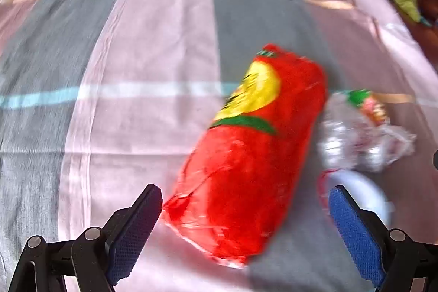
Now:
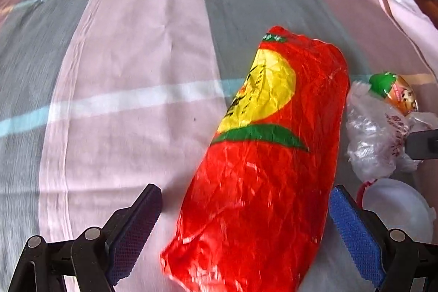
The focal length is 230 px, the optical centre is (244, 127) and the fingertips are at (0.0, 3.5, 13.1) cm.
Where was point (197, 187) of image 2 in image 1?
[195, 157]
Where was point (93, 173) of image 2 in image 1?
[114, 142]
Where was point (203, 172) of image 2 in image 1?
[201, 147]
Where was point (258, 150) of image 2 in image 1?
[244, 132]
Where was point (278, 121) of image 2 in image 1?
[262, 114]
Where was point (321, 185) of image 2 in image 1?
[291, 165]
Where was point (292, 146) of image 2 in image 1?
[270, 133]
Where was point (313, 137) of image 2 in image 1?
[288, 129]
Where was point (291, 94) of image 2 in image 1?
[274, 96]
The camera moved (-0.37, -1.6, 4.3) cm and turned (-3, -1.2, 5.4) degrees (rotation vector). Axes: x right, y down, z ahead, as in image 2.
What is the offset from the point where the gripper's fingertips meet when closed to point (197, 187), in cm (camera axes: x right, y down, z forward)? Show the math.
Same point in image 1: (195, 157)
Lens distortion: small
Corrected for the turn = (195, 157) rotated by (3, 1.2, -5.4) degrees = (203, 149)
Disparity in y = 149 - 187 = -38 px
Pixels from centre = 149 - 127 = 22 px
Depth = (focal length * move down - pixels from centre * move ahead) / disparity = (230 * (-1.6) - 22 * 4.3) / (-38) = (-368 - 94.6) / (-38) = -462.6 / (-38) = 12.2 cm
Right of the camera ≈ -2.6 cm
Down from the camera ≈ 3.3 cm
From the fingertips = (right, down, depth) - fingertips = (-2.6, 3.3, 12.2) - (0.0, 3.5, 13.1) = (-2.6, -0.2, -0.9) cm
Between the fingers? maybe
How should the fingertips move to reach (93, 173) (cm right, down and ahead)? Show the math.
Same point in image 1: (114, 142)
Lens distortion: too large to triangulate
Estimated depth ≈ 11.5 cm
Right of the camera ≈ -9.1 cm
Down from the camera ≈ 2.8 cm
From the fingertips = (right, down, depth) - fingertips = (-9.1, 2.8, 11.5) - (0.0, 3.5, 13.1) = (-9.1, -0.7, -1.6) cm
Between the fingers? no
